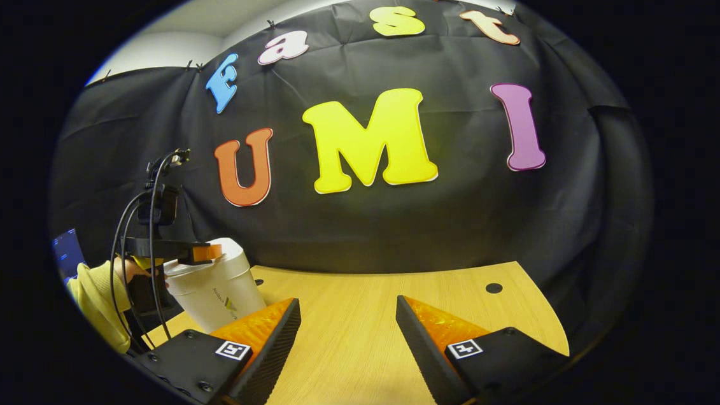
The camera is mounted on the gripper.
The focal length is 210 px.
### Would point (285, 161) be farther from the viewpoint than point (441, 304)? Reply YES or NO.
YES

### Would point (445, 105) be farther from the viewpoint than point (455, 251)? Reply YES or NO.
NO

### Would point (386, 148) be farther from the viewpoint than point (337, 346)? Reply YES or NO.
YES

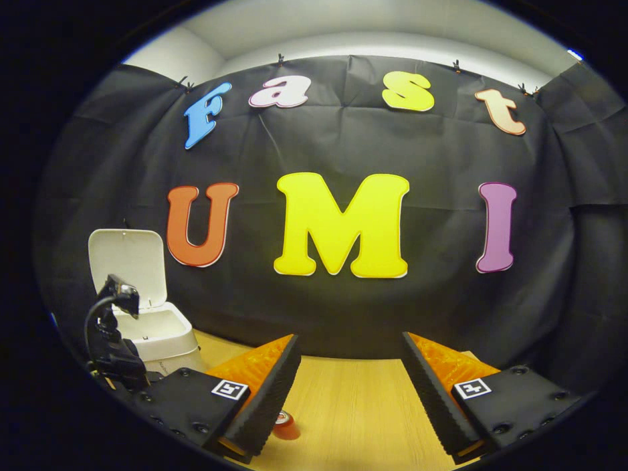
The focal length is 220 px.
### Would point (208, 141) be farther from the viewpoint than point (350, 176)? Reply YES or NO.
YES

